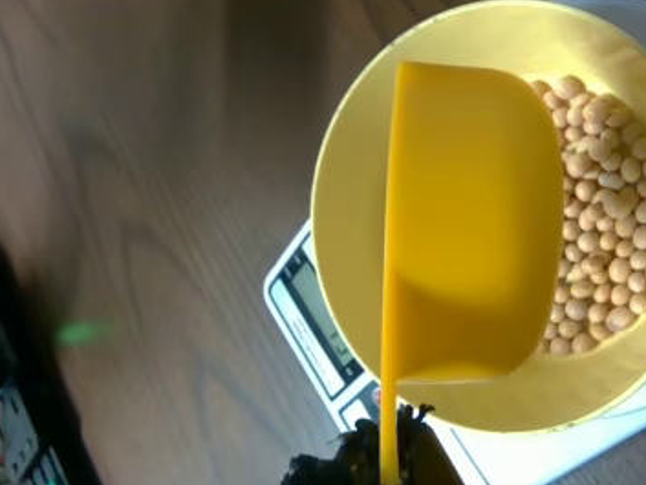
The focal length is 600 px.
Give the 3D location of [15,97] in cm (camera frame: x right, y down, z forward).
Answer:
(-25.6, -12.1, 52.2)

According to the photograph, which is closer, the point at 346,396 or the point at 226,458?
the point at 346,396

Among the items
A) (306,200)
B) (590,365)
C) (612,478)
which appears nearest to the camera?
(590,365)

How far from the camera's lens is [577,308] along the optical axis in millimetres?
180

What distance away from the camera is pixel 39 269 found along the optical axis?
1.674 ft

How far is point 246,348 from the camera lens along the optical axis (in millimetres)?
348

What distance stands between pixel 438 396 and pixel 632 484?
0.099m

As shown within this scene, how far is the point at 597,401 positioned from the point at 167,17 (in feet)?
1.126

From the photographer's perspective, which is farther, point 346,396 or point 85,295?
point 85,295

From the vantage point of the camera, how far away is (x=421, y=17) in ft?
0.871

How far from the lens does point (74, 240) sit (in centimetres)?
47.0

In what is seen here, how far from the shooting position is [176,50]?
1.242 feet

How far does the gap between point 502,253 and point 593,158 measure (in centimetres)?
9.7

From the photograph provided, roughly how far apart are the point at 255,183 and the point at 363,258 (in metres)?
0.149

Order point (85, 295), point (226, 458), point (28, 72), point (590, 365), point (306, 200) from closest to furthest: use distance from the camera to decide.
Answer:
point (590, 365)
point (306, 200)
point (226, 458)
point (85, 295)
point (28, 72)

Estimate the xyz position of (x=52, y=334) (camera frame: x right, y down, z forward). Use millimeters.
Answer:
(-219, 75, 499)

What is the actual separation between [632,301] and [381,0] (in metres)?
0.182

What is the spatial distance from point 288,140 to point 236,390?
15.0cm

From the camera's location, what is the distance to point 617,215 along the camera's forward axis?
6.72 inches

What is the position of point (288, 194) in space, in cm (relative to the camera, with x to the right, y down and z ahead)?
(-1.8, -2.5, 32.1)

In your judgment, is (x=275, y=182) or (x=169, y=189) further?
(x=169, y=189)

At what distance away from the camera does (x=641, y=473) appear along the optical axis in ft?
0.687

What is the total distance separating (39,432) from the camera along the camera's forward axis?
0.473 meters
